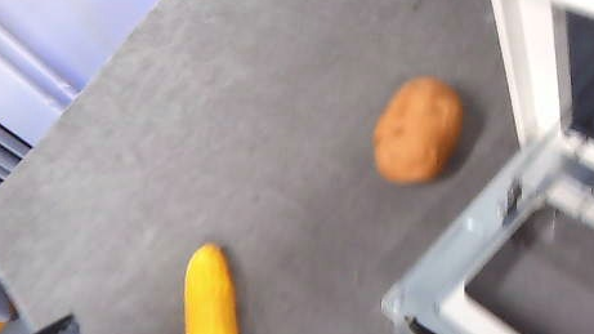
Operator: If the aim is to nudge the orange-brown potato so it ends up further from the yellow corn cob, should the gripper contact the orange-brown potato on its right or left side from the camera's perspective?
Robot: Left.
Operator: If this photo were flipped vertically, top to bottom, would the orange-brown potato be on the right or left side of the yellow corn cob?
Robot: Right.
